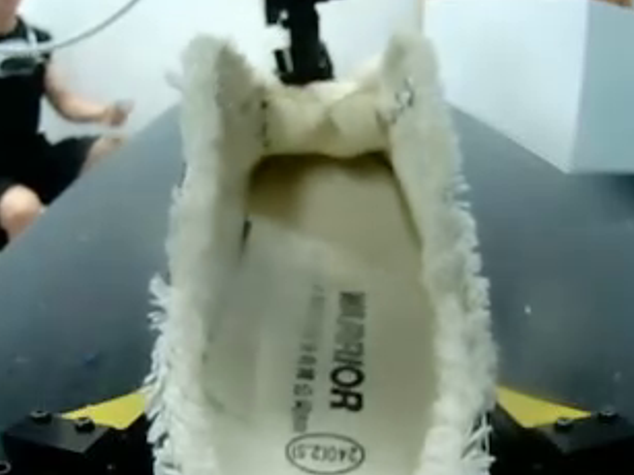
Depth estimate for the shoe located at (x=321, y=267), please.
~13.4 cm
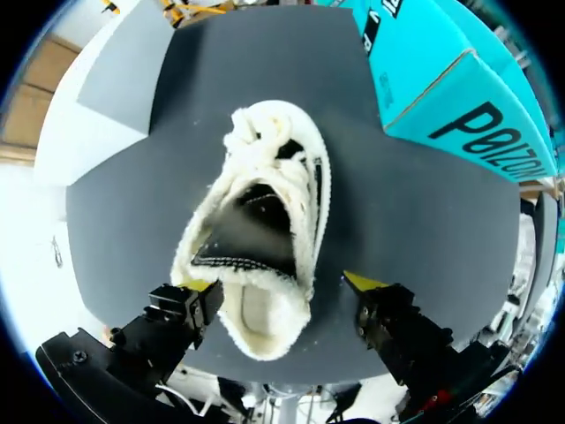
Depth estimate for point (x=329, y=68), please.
~18.4 cm
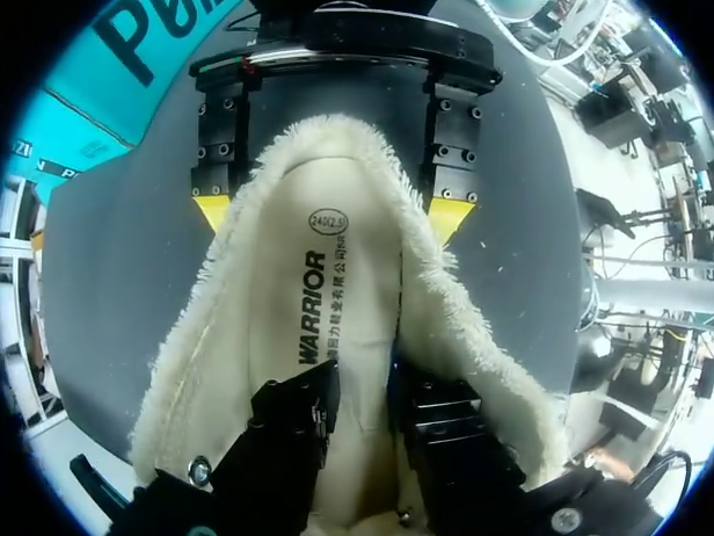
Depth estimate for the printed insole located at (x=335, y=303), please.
~10.2 cm
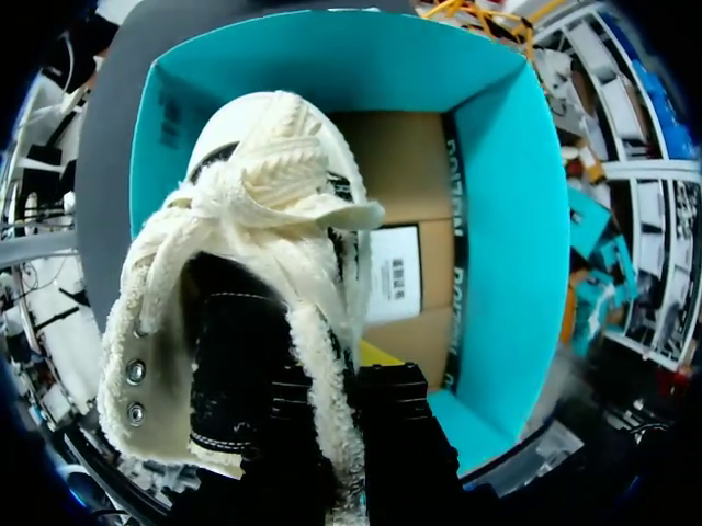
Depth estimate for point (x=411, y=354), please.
~28.0 cm
